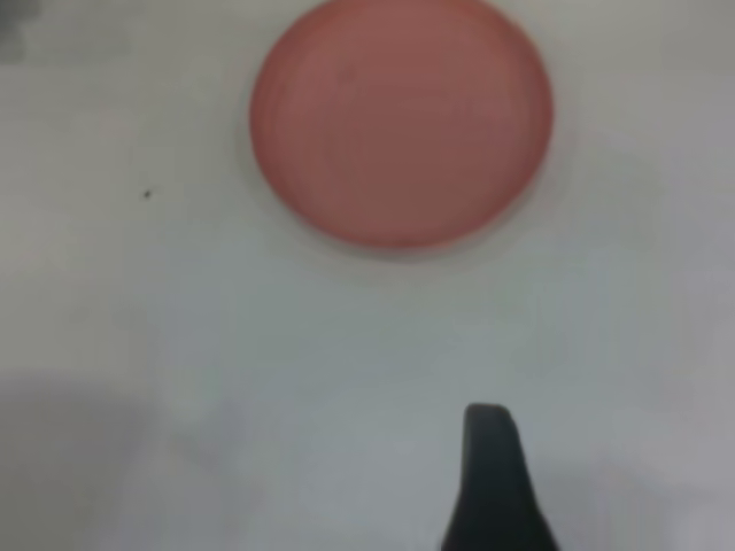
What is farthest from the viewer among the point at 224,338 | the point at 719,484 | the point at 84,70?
the point at 84,70

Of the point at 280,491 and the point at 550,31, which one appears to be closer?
the point at 280,491

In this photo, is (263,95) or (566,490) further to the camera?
(263,95)

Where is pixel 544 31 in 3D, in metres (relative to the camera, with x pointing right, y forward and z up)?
(0.132, 0.508, 0.180)

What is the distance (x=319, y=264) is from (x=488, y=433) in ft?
1.173

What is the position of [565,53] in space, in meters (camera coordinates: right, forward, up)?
(0.145, 0.500, 0.162)

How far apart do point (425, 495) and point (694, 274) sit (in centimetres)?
21.5

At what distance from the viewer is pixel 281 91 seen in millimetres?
500

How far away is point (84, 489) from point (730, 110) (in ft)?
1.591

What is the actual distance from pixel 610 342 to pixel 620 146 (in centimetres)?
13.7

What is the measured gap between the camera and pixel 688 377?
1.373 feet

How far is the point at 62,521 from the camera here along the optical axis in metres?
0.427

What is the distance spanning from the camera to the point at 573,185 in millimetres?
465

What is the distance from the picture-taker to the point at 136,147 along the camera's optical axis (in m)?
0.506

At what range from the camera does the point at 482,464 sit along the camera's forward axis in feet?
0.332

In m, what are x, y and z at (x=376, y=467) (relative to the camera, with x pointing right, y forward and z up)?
(0.009, 0.418, -0.112)

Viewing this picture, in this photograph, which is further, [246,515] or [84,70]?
[84,70]

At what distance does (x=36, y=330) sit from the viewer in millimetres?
467

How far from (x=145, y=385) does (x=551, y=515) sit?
26.0cm

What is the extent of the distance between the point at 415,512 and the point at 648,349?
0.561ft

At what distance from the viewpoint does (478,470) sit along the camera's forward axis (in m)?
0.100

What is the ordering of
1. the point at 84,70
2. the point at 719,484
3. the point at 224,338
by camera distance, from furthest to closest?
the point at 84,70 > the point at 224,338 > the point at 719,484

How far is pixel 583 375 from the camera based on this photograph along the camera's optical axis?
42.4 cm
